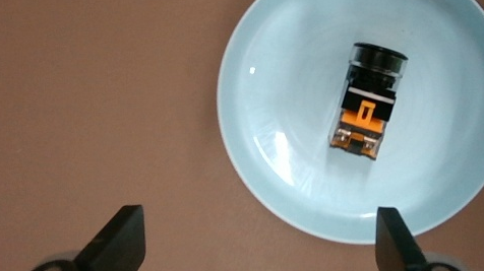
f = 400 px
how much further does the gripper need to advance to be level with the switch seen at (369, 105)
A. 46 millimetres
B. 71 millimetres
B
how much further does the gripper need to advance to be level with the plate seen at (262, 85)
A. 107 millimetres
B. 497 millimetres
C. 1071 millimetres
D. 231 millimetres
A
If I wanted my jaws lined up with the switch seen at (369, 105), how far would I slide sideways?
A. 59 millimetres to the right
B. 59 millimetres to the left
A
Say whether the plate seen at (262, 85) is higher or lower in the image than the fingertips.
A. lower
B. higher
B
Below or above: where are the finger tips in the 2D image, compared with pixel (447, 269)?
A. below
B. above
B
